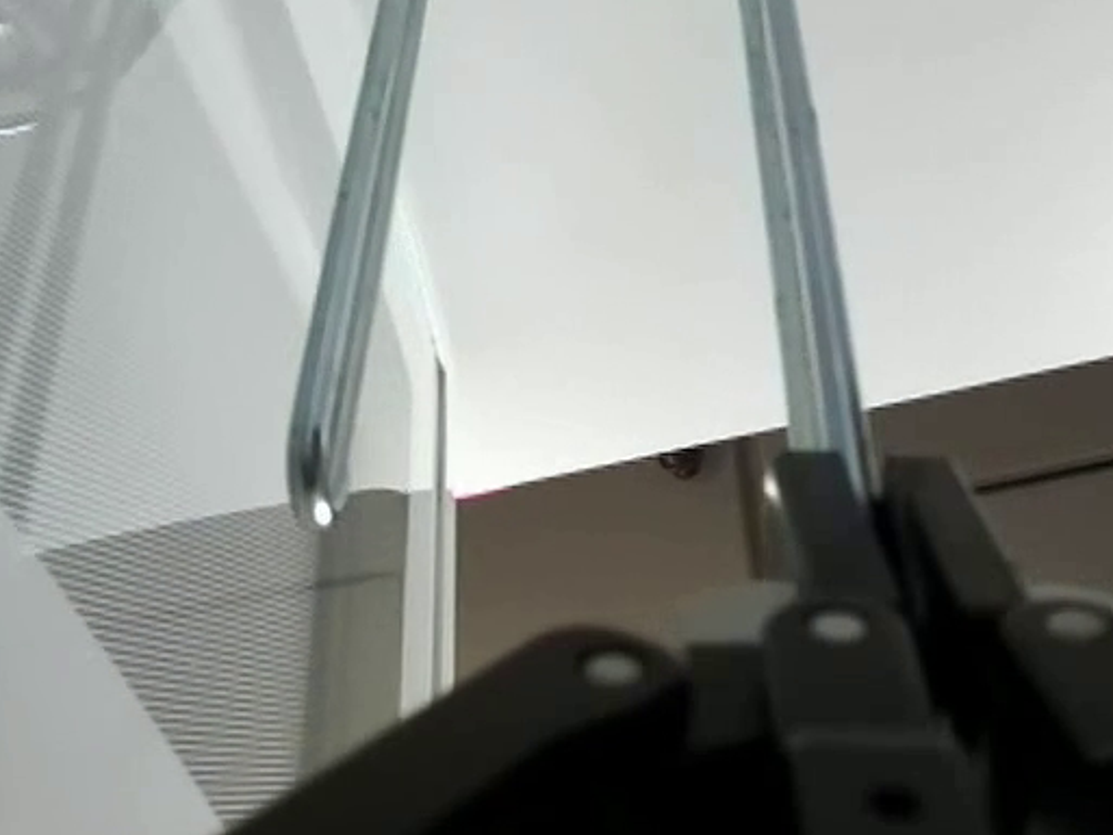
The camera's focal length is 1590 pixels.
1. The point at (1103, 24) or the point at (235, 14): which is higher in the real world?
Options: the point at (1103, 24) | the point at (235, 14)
the point at (235, 14)
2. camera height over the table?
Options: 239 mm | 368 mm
368 mm
